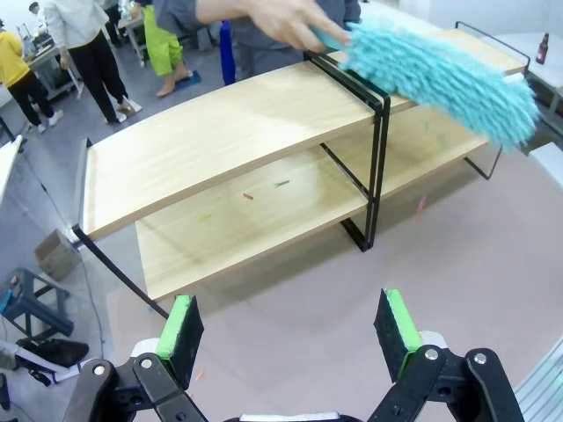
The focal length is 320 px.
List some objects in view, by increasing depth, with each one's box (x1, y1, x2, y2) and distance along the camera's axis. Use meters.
1. gray plastic stool: [0, 267, 74, 339], 0.998 m
2. cardboard box: [34, 229, 81, 281], 1.383 m

